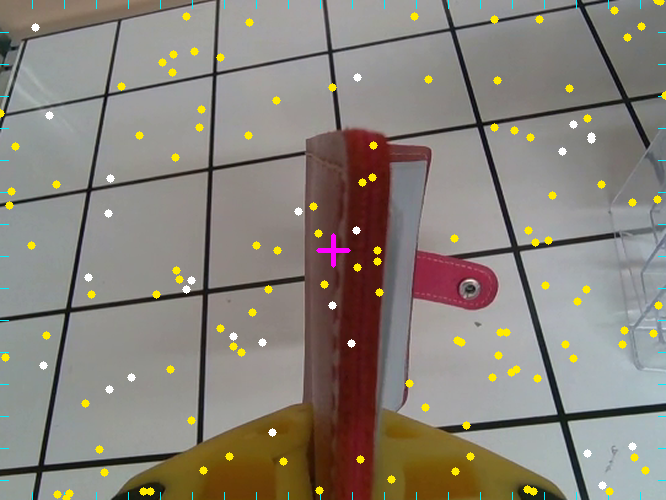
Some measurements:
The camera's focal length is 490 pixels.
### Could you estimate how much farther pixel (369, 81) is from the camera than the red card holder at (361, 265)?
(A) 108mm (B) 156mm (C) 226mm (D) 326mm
D

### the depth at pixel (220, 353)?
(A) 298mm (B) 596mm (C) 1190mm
A

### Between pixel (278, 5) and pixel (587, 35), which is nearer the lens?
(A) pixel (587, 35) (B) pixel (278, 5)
A

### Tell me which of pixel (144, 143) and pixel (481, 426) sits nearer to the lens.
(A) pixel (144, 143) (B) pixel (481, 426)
B

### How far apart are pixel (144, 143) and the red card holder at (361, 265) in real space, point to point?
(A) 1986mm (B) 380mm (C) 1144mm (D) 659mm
B

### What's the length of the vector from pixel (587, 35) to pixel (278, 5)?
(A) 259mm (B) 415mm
A

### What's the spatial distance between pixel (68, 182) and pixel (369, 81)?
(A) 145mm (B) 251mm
B

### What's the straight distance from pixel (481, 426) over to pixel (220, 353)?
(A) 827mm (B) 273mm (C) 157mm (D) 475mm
C

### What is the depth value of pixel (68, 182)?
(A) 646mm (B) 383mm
B

